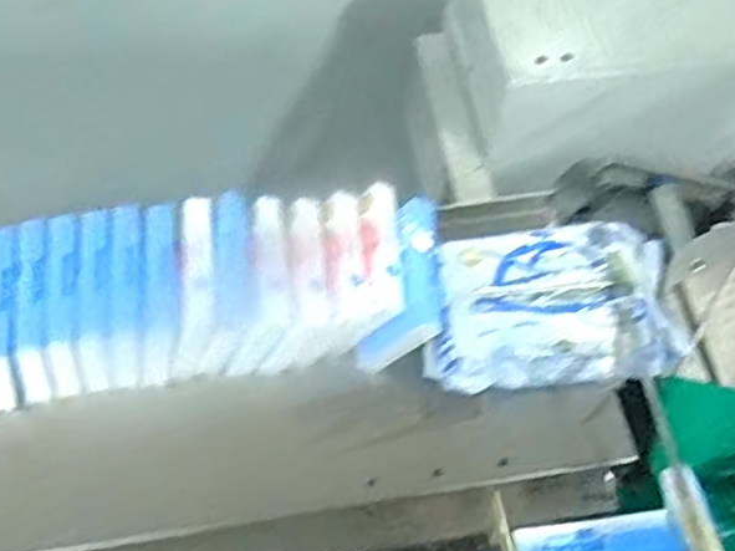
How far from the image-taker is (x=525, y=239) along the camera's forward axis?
1.996ft

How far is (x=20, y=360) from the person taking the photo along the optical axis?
56.0 cm

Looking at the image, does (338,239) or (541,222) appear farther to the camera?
(541,222)

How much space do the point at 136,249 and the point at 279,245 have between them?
0.109 metres

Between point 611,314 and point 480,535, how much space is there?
0.200 meters

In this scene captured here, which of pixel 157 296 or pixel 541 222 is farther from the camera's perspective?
pixel 541 222

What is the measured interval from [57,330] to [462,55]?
68.2cm

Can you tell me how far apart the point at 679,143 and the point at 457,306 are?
25.00 inches

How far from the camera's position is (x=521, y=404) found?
61.8 cm

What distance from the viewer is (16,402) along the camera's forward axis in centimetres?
60.7

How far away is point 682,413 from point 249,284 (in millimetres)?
370

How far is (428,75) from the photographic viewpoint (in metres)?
1.082

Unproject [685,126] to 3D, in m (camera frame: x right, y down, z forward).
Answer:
(0.433, -0.203, 1.059)

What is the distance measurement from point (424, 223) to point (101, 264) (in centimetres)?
25.0

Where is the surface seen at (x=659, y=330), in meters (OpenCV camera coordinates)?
(0.218, 0.041, 0.583)

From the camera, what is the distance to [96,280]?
1.918 ft

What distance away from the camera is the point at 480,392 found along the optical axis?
611 mm

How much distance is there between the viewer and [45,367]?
1.903 feet

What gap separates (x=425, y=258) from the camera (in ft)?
1.974

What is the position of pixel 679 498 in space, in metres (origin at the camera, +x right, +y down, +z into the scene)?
(0.201, 0.143, 0.502)
